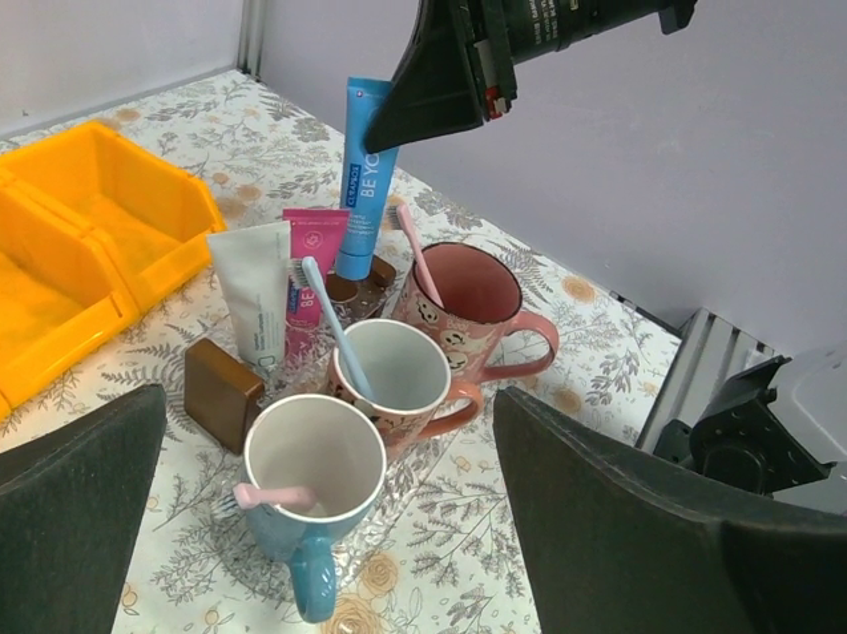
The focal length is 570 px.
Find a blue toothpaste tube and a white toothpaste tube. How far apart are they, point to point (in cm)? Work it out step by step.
Blue toothpaste tube: pixel (370, 166), depth ≈ 41.0 cm
White toothpaste tube: pixel (251, 249), depth ≈ 33.7 cm
Offset in the image plane ≈ 10.1 cm
Depth offset = 41.0 − 33.7 = 7.3 cm
Straight-line distance = √(offset in the image plane² + depth offset²) = √(10.1² + 7.3²) = 12.5 cm
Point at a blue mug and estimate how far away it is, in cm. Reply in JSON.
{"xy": [314, 444], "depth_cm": 37.1}
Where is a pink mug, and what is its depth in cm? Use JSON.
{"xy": [463, 273], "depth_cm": 46.7}
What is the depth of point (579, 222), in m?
0.73
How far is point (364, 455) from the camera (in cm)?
35.0
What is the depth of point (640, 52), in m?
0.60
